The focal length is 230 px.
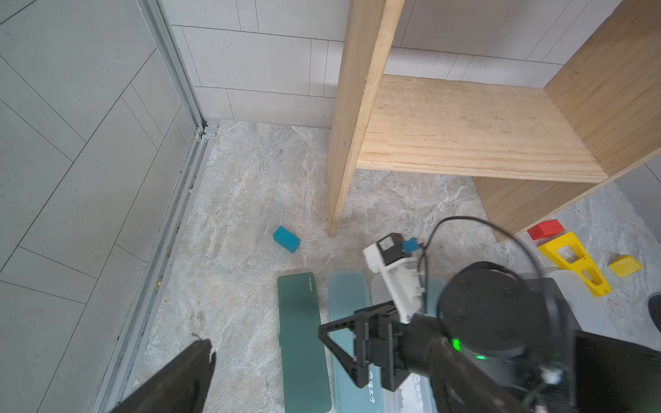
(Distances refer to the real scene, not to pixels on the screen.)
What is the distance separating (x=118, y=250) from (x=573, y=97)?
2.606ft

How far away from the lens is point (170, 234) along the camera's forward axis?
47.3 cm

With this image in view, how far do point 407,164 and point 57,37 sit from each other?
1.505 feet

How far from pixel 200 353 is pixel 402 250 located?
0.750 feet

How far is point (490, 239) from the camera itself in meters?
0.513

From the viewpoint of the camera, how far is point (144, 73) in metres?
0.430

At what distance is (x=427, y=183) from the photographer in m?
0.570

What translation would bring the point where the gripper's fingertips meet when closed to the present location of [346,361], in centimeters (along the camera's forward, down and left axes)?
(15.8, 9.8, -2.8)

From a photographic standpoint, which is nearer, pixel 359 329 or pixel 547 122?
pixel 359 329

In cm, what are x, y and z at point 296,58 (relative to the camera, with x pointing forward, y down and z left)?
(51.8, -33.3, 5.6)

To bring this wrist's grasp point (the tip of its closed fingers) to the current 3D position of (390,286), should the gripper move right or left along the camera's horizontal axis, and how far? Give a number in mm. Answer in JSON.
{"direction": "right", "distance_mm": 76}

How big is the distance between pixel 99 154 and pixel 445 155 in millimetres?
511

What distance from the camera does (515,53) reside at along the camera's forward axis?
50.7cm

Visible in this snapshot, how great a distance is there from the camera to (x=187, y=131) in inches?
22.77

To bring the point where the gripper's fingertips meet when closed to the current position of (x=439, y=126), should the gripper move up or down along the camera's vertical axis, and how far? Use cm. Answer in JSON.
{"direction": "up", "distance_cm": 17.8}

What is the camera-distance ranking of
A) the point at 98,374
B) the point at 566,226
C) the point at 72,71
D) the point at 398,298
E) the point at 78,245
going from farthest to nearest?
the point at 566,226
the point at 98,374
the point at 78,245
the point at 72,71
the point at 398,298

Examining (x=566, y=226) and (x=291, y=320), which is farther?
(x=566, y=226)

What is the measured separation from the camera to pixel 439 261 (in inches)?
18.82

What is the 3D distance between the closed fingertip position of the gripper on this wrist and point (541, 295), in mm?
154

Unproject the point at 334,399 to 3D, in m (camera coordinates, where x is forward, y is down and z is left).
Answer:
(0.362, 0.267, -0.021)

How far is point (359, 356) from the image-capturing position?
240 mm

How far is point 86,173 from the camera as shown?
334 mm

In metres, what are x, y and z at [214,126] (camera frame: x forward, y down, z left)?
(0.615, -0.225, 0.283)

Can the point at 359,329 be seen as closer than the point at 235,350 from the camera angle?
Yes

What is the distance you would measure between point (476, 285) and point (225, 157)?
55.0 cm

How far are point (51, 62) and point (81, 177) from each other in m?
0.132

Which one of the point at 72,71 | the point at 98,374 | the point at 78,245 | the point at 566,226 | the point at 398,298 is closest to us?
the point at 398,298
